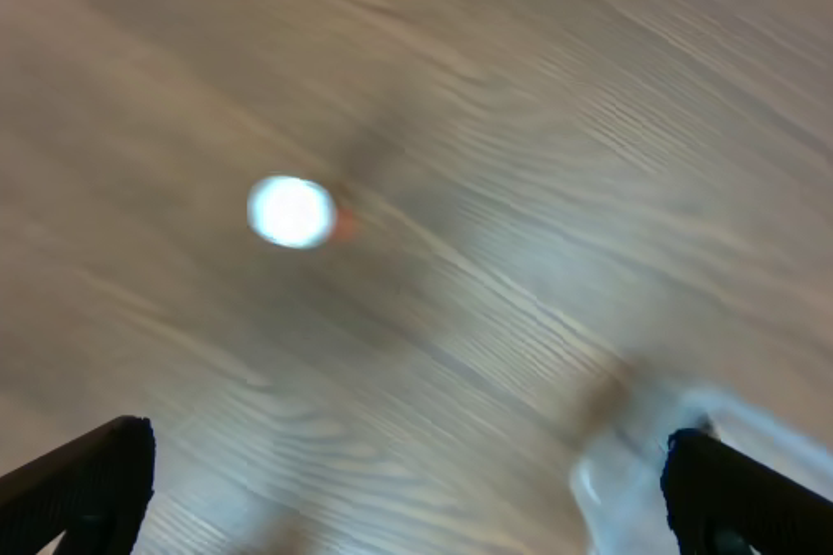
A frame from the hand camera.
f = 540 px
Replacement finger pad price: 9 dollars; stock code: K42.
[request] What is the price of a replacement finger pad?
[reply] 9 dollars
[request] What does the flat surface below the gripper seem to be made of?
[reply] It seems to be made of wood.
[request] Tell the distance of the fingers tips to the spot at [290, 211]. Measure in m.
[reply] 0.188 meters
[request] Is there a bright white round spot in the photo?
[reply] Yes, there is.
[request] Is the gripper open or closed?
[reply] The gripper is open, with its two fingers apart.
